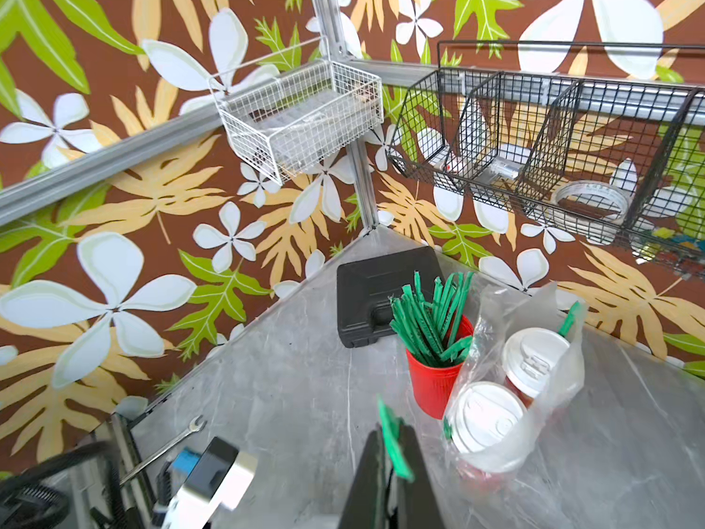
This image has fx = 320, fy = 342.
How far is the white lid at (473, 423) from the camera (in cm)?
35.4
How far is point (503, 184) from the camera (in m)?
0.496
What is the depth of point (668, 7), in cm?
33.1
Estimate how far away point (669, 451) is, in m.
0.454
